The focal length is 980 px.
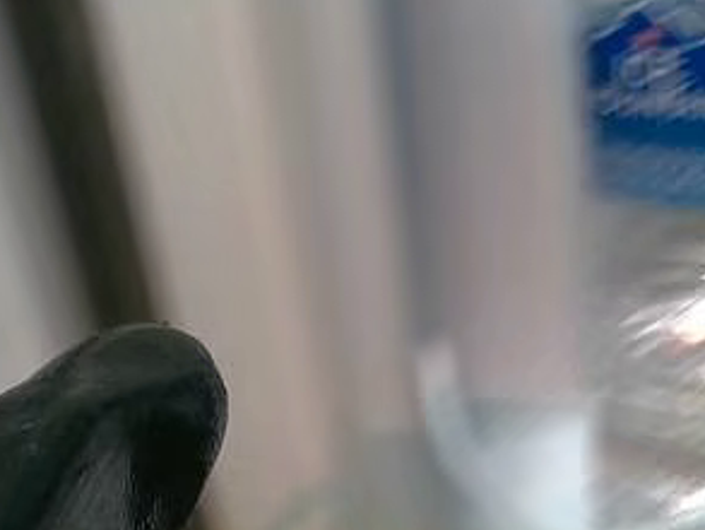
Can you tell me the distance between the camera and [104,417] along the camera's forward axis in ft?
0.25

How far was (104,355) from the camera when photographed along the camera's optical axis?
8.6cm

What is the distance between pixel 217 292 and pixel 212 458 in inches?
4.14

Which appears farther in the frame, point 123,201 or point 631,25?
point 123,201

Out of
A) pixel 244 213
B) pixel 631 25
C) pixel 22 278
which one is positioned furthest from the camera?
pixel 22 278

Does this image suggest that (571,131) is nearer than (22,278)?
Yes

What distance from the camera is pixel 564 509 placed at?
221mm

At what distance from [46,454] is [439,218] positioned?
0.15m

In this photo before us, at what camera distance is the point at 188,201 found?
0.20m

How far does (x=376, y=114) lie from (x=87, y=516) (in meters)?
0.15

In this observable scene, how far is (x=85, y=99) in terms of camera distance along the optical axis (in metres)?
0.21

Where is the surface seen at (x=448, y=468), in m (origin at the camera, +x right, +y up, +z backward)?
(0.023, -0.048, -0.229)

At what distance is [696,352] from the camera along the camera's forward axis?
0.20 metres

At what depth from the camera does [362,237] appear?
205mm

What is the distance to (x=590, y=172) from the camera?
0.18m

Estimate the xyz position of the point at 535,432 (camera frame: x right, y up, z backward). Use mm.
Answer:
(42, -38, -218)

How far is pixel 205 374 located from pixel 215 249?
0.10 meters

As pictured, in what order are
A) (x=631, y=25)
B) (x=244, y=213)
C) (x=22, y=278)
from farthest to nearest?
(x=22, y=278) > (x=244, y=213) > (x=631, y=25)

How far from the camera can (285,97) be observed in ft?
0.62

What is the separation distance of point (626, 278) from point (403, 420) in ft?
0.20

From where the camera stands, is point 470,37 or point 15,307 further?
point 15,307

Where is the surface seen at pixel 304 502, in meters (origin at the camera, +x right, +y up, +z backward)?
(-0.011, -0.054, -0.224)

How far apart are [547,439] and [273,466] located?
0.06m
